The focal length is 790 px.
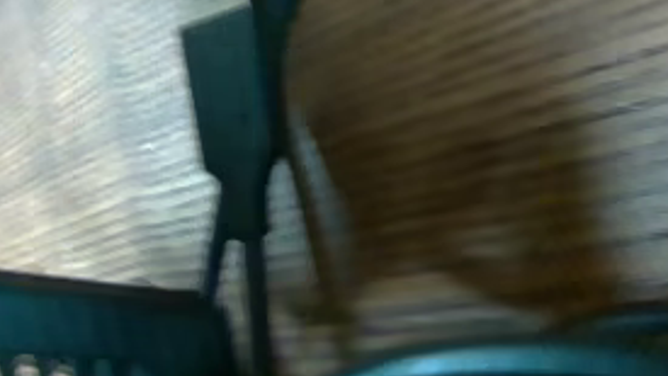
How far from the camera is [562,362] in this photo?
9.3 cm

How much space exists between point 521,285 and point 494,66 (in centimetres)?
3.0

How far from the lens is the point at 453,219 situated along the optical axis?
0.372 feet

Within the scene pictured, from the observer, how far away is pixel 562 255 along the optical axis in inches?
3.98

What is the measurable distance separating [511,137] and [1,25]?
172 mm

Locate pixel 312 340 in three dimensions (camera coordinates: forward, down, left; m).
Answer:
(0.137, 0.026, 0.003)

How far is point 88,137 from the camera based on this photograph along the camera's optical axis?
192mm

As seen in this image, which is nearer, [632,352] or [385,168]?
[632,352]

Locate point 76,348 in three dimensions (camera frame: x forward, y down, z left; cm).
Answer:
(11.4, 2.3, 3.6)

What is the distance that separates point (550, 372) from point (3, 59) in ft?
0.612

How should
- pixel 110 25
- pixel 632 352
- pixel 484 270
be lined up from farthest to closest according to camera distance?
pixel 110 25 > pixel 484 270 > pixel 632 352

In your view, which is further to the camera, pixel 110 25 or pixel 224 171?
pixel 110 25

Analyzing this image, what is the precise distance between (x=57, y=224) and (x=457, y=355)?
5.27 inches

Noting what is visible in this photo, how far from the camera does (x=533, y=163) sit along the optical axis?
0.103 meters

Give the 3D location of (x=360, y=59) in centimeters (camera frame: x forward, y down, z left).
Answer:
(12.5, -2.1, -0.4)

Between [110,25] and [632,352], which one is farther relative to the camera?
[110,25]

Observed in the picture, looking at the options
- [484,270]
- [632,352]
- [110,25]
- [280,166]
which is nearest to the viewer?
[632,352]

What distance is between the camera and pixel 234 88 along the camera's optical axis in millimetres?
124

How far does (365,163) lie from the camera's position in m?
0.126

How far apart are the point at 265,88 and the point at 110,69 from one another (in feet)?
0.237

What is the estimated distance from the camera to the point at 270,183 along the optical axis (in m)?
0.143

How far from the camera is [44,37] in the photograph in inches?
8.10
